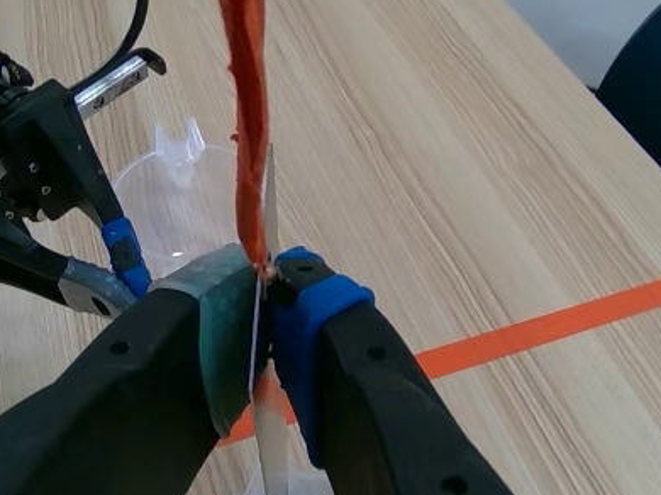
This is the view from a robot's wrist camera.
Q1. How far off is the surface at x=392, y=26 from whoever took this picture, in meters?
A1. 0.662 m

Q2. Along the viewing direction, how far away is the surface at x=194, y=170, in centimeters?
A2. 46.1 cm

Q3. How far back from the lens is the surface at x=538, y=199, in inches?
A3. 20.7 in

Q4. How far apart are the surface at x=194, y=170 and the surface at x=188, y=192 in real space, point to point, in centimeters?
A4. 2.1 cm

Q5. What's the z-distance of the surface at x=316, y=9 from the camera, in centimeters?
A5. 67.3 cm

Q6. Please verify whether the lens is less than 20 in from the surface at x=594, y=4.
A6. No

